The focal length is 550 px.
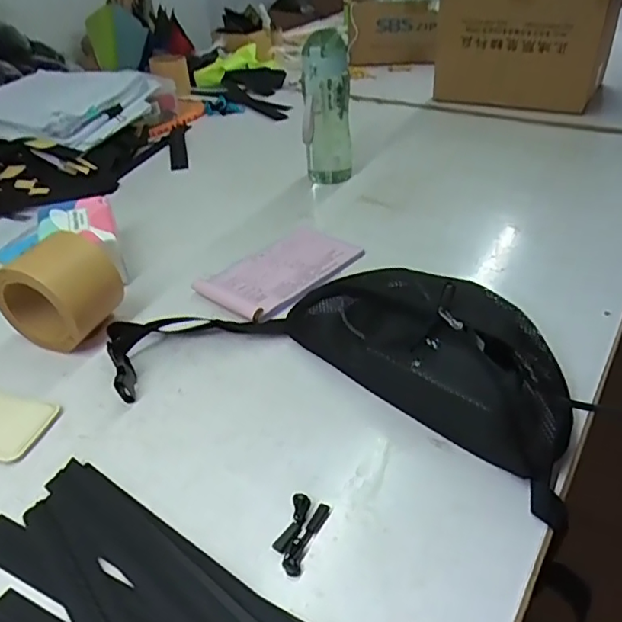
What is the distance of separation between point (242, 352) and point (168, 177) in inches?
19.34

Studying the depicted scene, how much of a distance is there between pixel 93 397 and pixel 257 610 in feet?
0.869

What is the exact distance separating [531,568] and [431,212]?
817 millimetres

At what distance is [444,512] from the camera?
419mm

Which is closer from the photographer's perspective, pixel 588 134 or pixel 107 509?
pixel 107 509

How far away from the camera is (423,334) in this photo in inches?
18.55

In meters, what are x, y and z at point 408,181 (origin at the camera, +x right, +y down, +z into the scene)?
(0.184, -0.245, 1.038)

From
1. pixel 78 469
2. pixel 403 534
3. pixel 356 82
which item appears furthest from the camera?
pixel 356 82

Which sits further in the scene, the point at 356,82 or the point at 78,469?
the point at 356,82

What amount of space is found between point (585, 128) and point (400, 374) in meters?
0.772

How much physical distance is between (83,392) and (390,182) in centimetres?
64.4

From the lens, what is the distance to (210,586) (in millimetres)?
377

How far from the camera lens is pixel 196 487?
1.454ft

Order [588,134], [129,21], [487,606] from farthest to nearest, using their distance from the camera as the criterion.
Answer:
[129,21] > [588,134] > [487,606]

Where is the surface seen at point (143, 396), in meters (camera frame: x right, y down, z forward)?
(-0.159, 0.081, 0.523)

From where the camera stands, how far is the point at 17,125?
3.060 feet

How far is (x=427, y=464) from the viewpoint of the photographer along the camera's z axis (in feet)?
1.481

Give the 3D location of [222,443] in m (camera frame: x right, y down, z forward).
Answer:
(-0.077, 0.115, 0.478)

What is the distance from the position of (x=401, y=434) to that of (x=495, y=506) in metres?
0.095

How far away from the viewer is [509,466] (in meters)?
0.423

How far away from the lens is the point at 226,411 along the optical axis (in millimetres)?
504

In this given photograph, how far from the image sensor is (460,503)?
0.423m

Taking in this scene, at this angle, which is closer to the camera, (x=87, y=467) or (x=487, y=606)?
(x=487, y=606)
